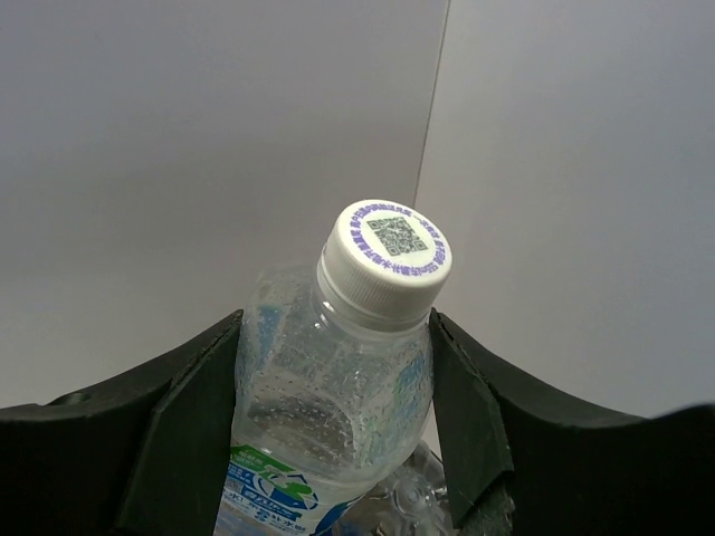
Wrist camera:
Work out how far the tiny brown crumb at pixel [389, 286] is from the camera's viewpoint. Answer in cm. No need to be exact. can't see any tiny brown crumb
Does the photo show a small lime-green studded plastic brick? no
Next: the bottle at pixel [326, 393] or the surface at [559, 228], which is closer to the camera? bottle at pixel [326, 393]
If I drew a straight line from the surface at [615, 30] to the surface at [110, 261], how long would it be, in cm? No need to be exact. 30
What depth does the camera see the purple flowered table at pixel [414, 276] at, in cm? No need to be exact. no purple flowered table in this image
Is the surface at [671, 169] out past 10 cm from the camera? yes
